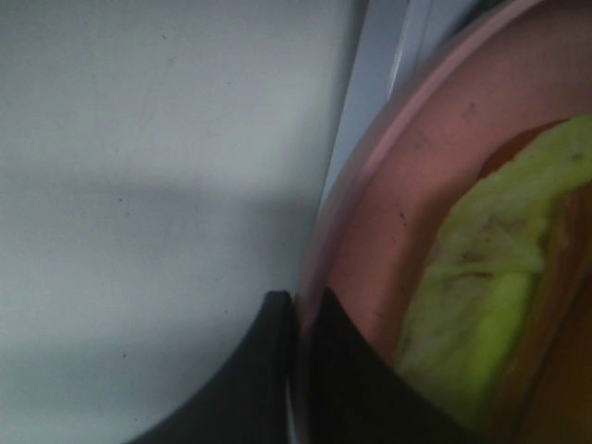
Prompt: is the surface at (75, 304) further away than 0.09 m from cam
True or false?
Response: true

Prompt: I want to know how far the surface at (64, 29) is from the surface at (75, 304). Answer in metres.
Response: 0.099 m

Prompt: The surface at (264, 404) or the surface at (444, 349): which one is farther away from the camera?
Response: the surface at (444, 349)

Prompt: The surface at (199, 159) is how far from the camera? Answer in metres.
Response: 0.183 m

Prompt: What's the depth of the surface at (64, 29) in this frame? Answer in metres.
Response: 0.158 m

